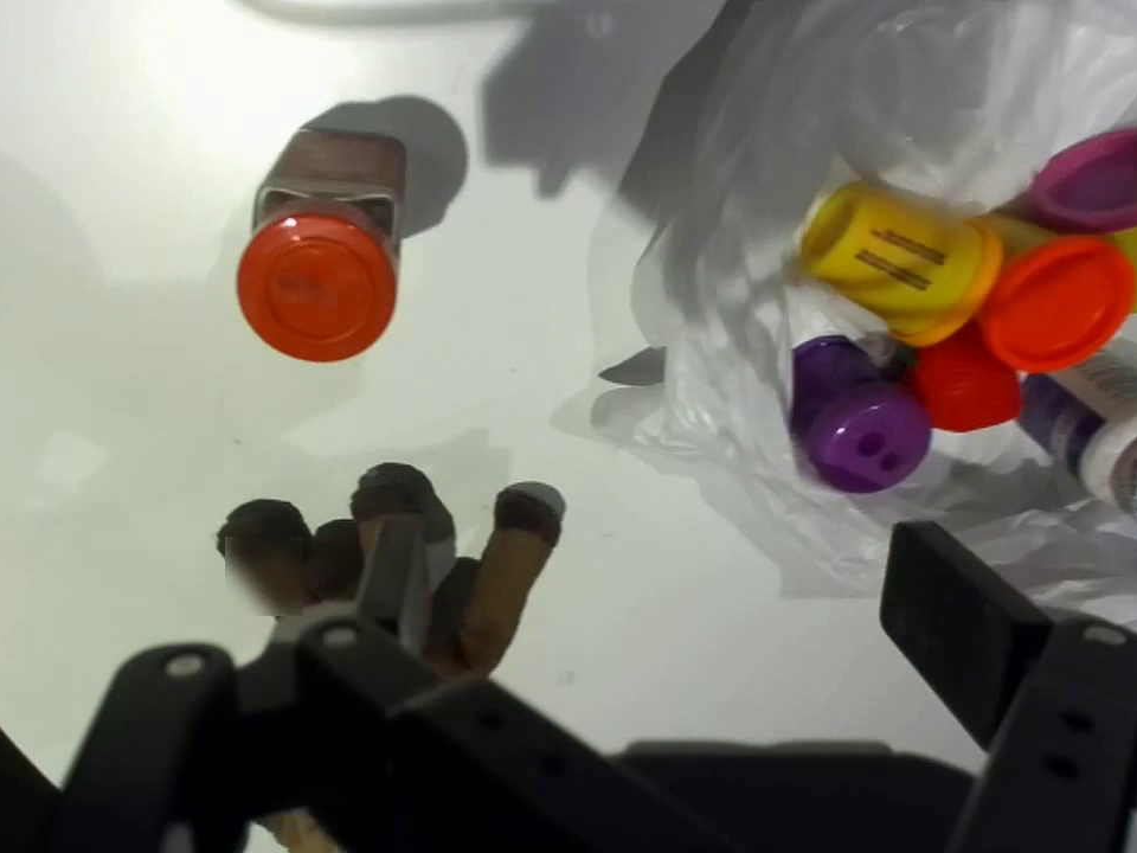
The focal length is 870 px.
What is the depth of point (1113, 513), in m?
0.355
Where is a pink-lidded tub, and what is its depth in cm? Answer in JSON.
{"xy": [1117, 184], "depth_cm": 31.6}
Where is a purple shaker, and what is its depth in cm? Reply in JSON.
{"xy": [856, 414], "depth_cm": 32.9}
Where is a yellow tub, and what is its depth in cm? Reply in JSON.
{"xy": [897, 262], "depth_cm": 31.3}
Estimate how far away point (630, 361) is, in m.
0.375
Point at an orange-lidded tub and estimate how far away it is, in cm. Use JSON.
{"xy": [1059, 302], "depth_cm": 31.4}
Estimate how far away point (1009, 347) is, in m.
0.322
